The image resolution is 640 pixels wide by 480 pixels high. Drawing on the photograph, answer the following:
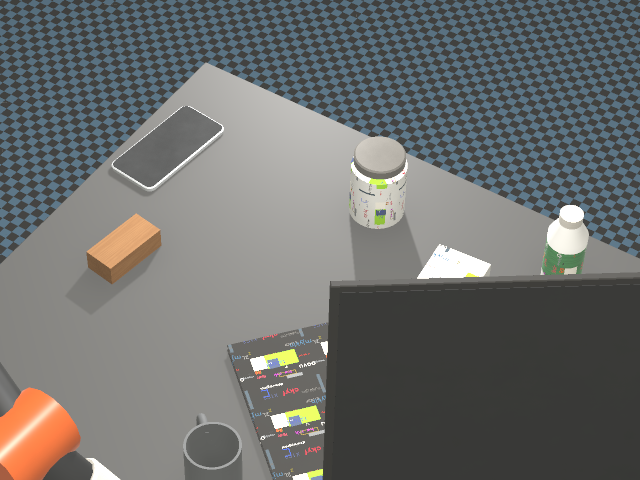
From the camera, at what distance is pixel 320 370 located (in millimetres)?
2214

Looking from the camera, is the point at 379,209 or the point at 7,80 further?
the point at 7,80

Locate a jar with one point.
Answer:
[378, 182]

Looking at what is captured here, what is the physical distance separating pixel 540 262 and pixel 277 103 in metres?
0.455

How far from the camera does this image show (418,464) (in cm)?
191.7

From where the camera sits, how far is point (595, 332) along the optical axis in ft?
5.803

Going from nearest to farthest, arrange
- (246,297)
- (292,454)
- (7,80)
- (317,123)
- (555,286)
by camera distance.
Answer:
(555,286) < (292,454) < (246,297) < (317,123) < (7,80)

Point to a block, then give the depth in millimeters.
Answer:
[124, 248], 2315 millimeters

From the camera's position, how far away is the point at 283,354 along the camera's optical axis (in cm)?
223.0

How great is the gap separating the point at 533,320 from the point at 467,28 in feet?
6.908

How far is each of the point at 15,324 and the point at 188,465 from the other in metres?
0.367

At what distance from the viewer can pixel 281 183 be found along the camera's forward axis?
96.10 inches

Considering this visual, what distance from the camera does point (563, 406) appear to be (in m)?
1.855

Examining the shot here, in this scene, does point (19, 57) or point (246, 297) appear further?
point (19, 57)

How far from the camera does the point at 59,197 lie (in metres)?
3.435

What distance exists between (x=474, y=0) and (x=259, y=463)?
1.926 meters

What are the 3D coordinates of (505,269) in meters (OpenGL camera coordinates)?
(0.241, -0.038, -2.345)

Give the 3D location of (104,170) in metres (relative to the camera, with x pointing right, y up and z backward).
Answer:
(-0.292, 0.094, -2.451)

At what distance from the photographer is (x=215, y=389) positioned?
2203 mm
